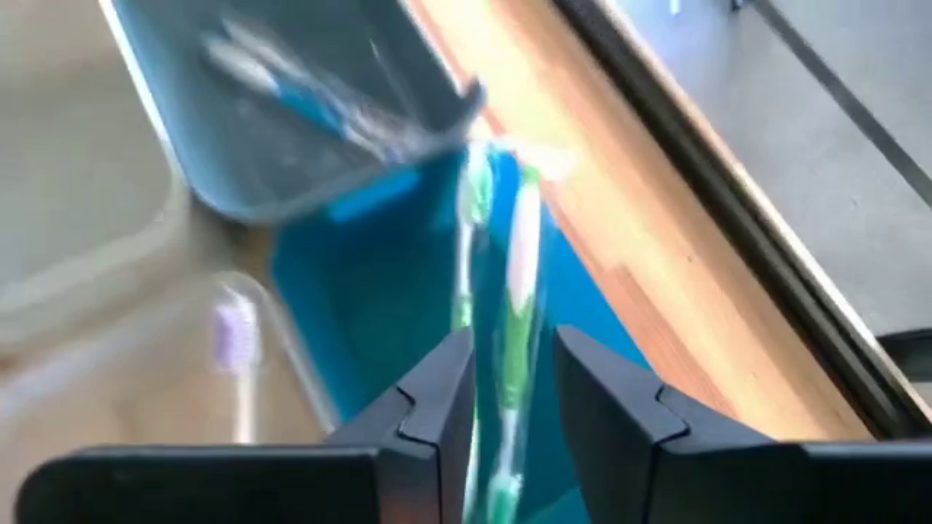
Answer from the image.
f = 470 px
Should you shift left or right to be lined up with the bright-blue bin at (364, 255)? Left
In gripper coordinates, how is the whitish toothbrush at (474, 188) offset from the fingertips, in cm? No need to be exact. 1 centimeter to the left, 1 centimeter up, 13 centimeters forward
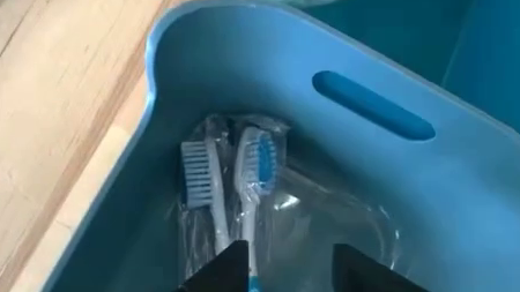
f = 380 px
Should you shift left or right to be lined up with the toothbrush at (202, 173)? Left
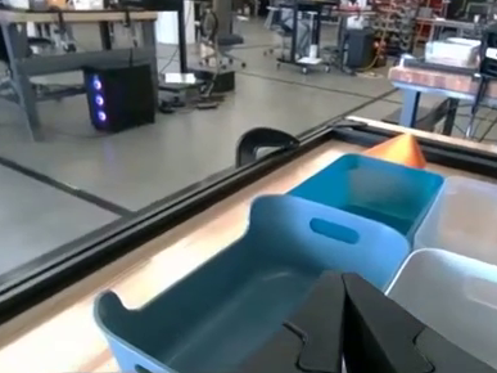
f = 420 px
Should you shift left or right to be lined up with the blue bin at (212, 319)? Left
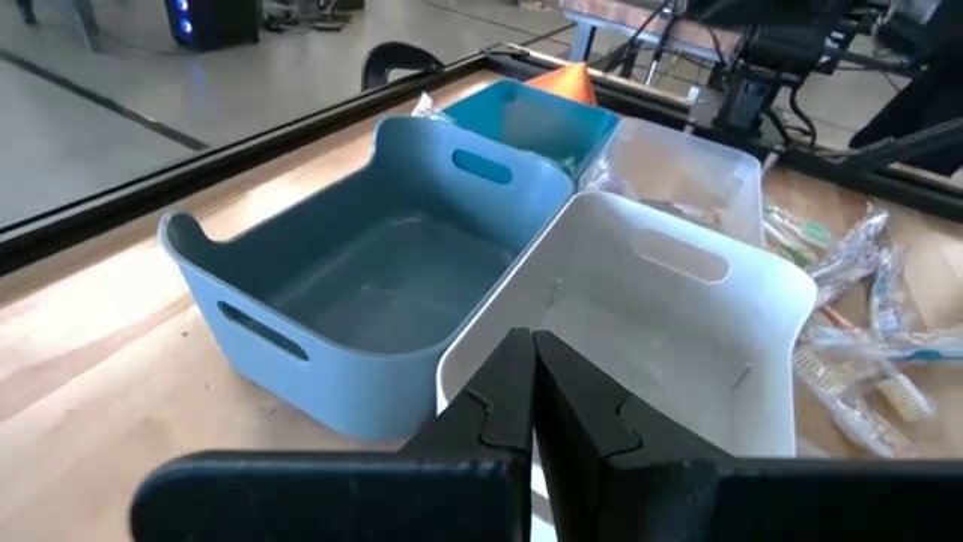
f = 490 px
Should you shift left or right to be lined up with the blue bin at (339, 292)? Left
